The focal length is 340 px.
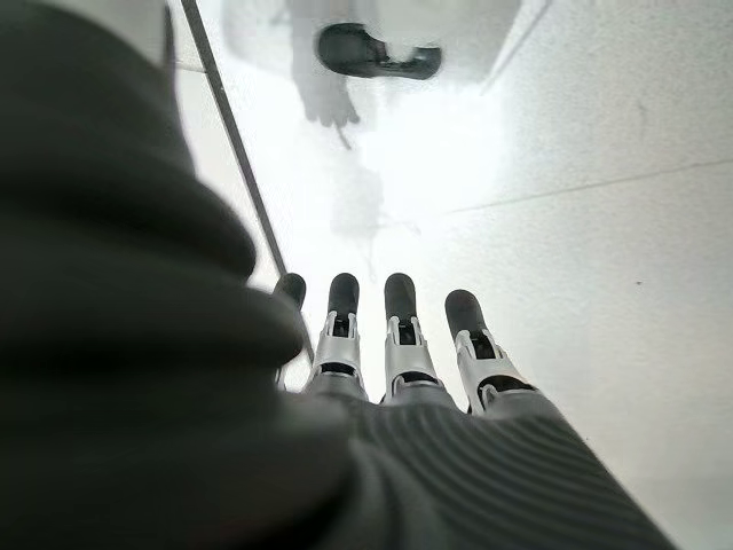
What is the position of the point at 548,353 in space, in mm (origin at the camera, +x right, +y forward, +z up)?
(419, 675, -150)

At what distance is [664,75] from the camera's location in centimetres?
47.3

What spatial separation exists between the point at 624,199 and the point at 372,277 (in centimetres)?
43.0

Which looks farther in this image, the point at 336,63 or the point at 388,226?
the point at 388,226

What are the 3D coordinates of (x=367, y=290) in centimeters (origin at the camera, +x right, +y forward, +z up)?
(5.8, 65.3, -2.4)

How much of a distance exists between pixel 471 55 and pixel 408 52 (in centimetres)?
9.2

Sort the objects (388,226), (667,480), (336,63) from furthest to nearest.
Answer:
(667,480), (388,226), (336,63)

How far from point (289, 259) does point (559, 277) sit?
0.492m

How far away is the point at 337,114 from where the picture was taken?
54.0 centimetres

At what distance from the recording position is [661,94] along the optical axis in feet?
1.589

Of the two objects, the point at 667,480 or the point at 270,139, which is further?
the point at 667,480

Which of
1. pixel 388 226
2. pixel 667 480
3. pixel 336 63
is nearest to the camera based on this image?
pixel 336 63

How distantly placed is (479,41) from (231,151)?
15.37 inches

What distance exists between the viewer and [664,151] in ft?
1.688

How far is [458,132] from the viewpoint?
1.763 ft

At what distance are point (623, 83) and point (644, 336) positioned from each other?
45.5 centimetres

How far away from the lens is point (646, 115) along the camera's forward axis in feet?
1.633

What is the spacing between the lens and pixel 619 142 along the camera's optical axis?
1.698ft

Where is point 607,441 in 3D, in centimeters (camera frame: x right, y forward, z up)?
(59.8, 74.4, -36.2)

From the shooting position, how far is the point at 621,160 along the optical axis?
1.731 ft

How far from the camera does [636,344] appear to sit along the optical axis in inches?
25.55

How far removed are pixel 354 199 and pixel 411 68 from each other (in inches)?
8.32

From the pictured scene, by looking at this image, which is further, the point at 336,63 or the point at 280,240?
the point at 280,240
